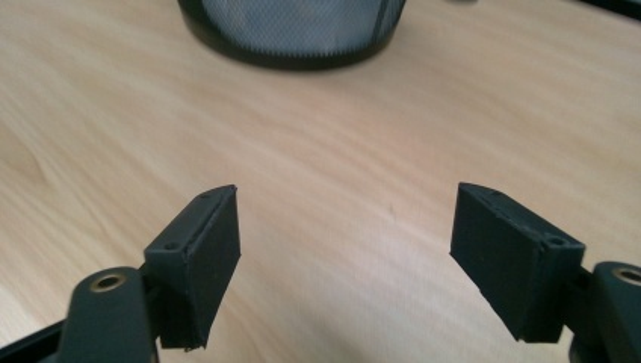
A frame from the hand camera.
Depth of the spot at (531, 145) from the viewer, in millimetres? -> 223 millimetres
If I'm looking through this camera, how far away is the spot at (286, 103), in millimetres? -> 222 millimetres
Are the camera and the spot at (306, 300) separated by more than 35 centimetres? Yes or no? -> no
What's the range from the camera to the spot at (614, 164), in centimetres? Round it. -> 22 centimetres
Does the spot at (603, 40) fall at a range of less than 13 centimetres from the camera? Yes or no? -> no
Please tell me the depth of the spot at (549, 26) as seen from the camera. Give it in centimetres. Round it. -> 33 centimetres
